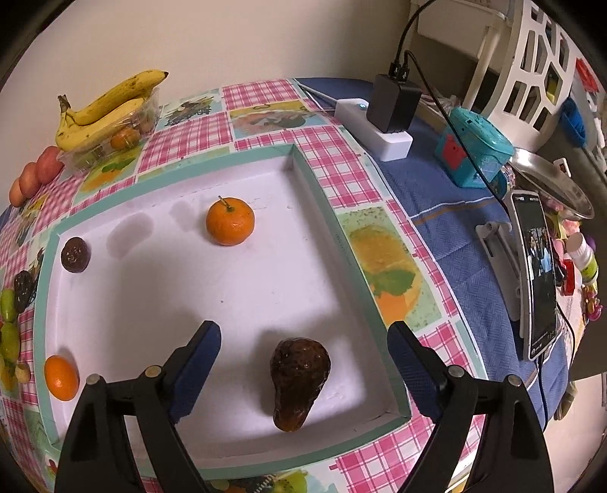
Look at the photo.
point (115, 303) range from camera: 13.8 cm
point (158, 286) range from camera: 14.8 cm
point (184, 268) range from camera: 15.5 cm
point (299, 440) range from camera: 10.8 cm
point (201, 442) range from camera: 10.2 cm
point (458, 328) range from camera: 14.4 cm
